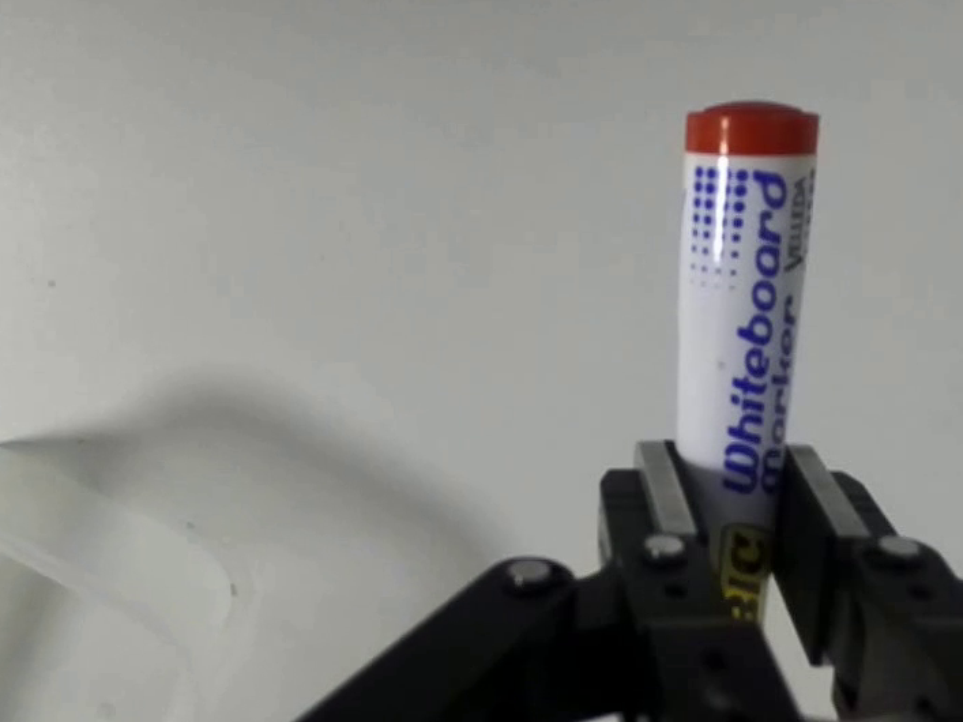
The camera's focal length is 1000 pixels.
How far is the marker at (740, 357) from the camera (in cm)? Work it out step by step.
Real size ~ 1.7 cm
Endpoints: (679, 354), (793, 361)
Apparent size = sqrt((793 - 679)**2 + (361 - 354)**2) = 114 px
Distance from the camera = focal length * real size / apparent size = 1000 * 1.7 / 114 = 14.9 cm
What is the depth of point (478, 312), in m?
0.26
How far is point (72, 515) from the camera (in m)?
0.28
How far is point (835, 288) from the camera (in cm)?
24.8
